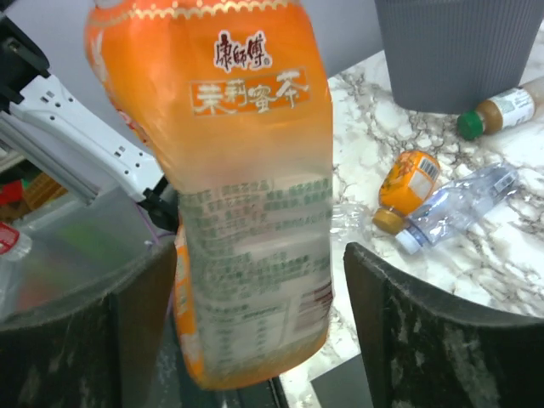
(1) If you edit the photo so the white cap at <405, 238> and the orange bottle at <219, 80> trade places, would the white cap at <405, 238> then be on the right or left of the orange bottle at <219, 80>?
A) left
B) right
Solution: A
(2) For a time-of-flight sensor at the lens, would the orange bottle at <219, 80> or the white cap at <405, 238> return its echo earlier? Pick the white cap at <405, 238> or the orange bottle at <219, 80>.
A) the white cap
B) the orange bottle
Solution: B
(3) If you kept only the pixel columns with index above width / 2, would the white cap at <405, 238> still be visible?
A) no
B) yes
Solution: B
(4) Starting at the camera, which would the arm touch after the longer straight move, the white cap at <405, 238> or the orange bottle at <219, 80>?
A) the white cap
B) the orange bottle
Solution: A
